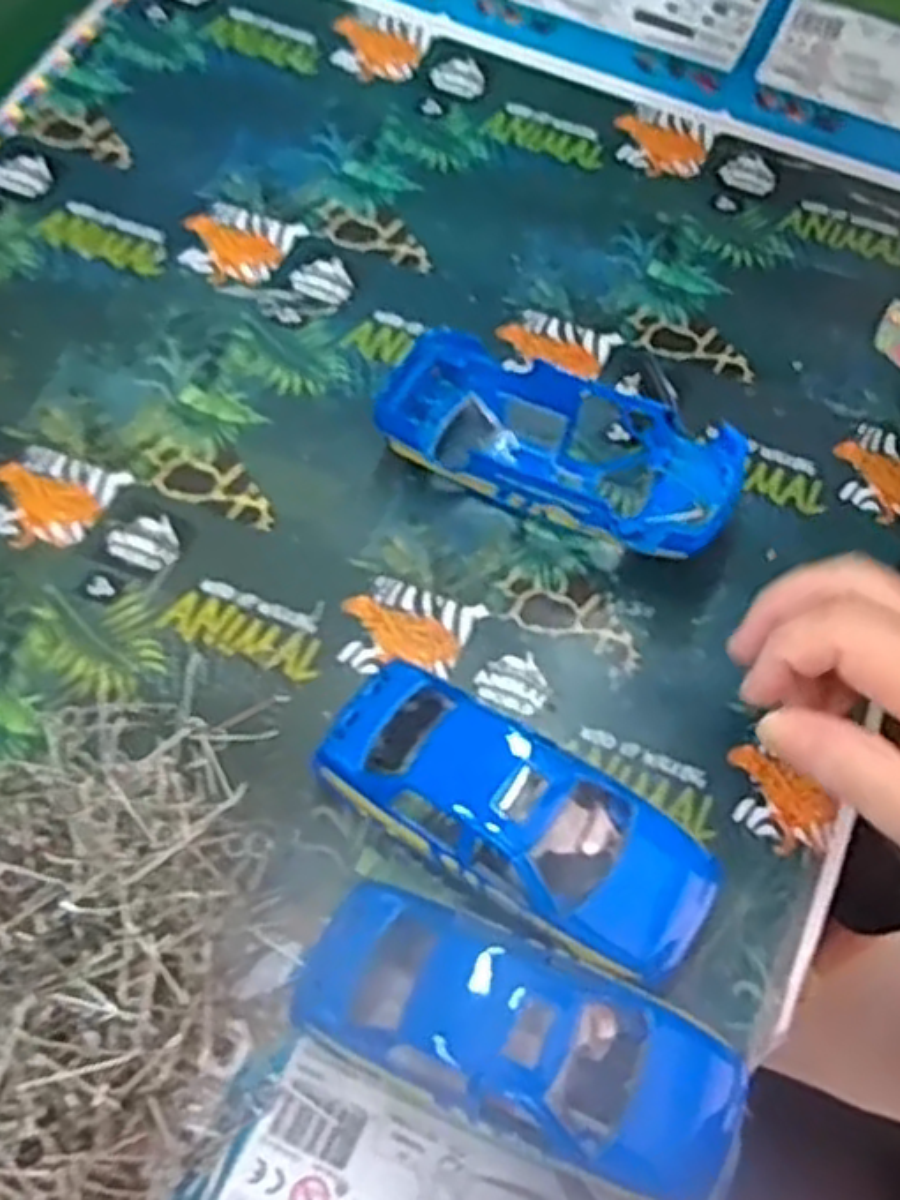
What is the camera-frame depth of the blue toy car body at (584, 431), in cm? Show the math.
Edges: (384, 384), (736, 506)
Actual size across the view ≈ 14.0 cm
Size in the image = √((736 − 384)² + (506 − 384)²) = 373 px
Focal length ≈ 1160 px
Depth = focal length × actual size ÷ size in the image = 1160 × 14.0 ÷ 373 = 43.5 cm
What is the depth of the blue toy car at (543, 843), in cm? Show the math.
Edges: (340, 710), (702, 928)
Actual size across the view ≈ 13.3 cm
Size in the image = √((702 − 340)² + (928 − 710)²) = 423 px
Depth = focal length × actual size ÷ size in the image = 1160 × 13.3 ÷ 423 = 36.5 cm
